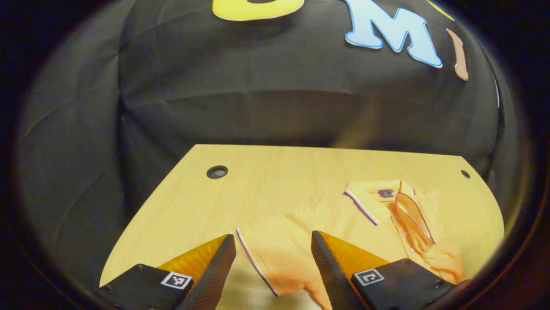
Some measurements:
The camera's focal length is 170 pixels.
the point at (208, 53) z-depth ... 423 mm
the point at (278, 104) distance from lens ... 497 mm
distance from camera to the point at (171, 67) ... 444 mm
